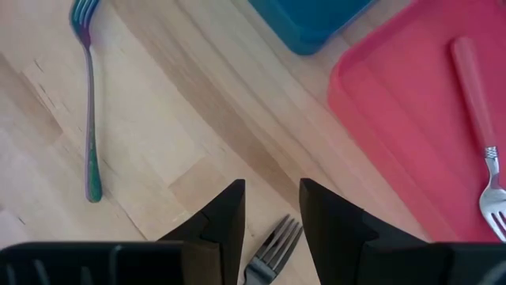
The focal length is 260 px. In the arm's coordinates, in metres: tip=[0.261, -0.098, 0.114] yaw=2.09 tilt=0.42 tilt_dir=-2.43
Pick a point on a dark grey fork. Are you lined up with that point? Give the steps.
Dark grey fork: at (272, 249)
Where the gripper would land: (275, 171)
Error right in the picture: about -0.003 m
Error up in the picture: about -0.067 m
Picture right, in the arm's axes = (cos(yaw), sin(yaw)) = (cos(2.09), sin(2.09)) = (-0.496, 0.868)
Picture up, in the arm's axes = (-sin(yaw), cos(yaw)) = (-0.868, -0.496)
Move = error right * picture right + error up * picture up = -0.003 * (-0.496, 0.868) + (-0.067) * (-0.868, -0.496) = (0.060, 0.031) m
Target = tip + move = (0.261, -0.098) + (0.060, 0.031) = (0.321, -0.067) m
Distance to move = sqrt(0.060^2 + 0.031^2) = 0.068 m
Lined up (within 0.02 m)? 0.068 >= 0.02, so no
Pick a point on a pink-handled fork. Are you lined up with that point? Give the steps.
Pink-handled fork: at (474, 94)
Where the gripper would land: (275, 171)
Error right in the picture: about 0.166 m
Error up in the picture: about 0.065 m
Picture right, in the arm's axes = (cos(yaw), sin(yaw)) = (cos(2.09), sin(2.09)) = (-0.496, 0.868)
Picture up, in the arm's axes = (-sin(yaw), cos(yaw)) = (-0.868, -0.496)
Move = error right * picture right + error up * picture up = 0.166 * (-0.496, 0.868) + 0.065 * (-0.868, -0.496) = (-0.139, 0.112) m
Target = tip + move = (0.261, -0.098) + (-0.139, 0.112) = (0.122, 0.014) m
Distance to move = sqrt((-0.139)^2 + 0.112^2) = 0.179 m
Lined up (within 0.02 m)? 0.179 >= 0.02, so no
